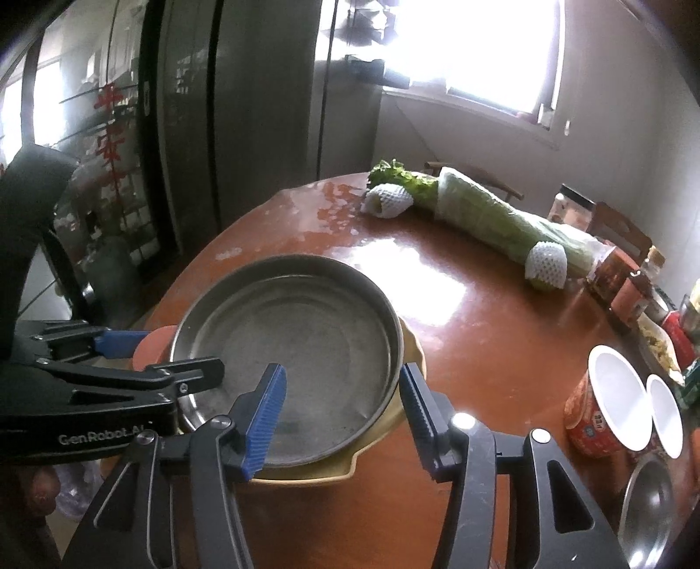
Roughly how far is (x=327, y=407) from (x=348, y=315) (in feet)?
0.197

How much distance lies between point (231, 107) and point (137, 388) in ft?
3.464

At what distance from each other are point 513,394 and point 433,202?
0.301 m

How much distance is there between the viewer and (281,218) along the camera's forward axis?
1.162 ft

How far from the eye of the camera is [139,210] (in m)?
1.235

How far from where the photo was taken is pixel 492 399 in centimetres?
18.2

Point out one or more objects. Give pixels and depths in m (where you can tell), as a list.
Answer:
- round steel pan (288, 341): 0.164 m
- yellow plate (411, 350): 0.148 m
- pink plate (153, 346): 0.146 m
- dark fridge (245, 131): 0.795 m
- small steel bowl (647, 498)

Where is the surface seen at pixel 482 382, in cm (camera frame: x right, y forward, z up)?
(11.2, 19.4, -6.8)

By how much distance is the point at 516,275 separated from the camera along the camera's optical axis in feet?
1.076

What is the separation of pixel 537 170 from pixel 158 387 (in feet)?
4.936

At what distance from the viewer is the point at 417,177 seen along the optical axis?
38.8 cm

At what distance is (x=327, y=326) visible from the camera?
17.0 centimetres

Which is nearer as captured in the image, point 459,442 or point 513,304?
point 459,442

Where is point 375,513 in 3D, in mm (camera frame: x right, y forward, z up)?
(17, 118, -122)

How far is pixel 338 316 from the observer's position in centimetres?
17.2

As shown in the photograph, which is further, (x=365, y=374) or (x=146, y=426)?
(x=365, y=374)

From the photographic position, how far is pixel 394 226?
376 mm

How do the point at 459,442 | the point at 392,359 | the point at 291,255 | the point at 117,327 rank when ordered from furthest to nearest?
1. the point at 117,327
2. the point at 291,255
3. the point at 392,359
4. the point at 459,442
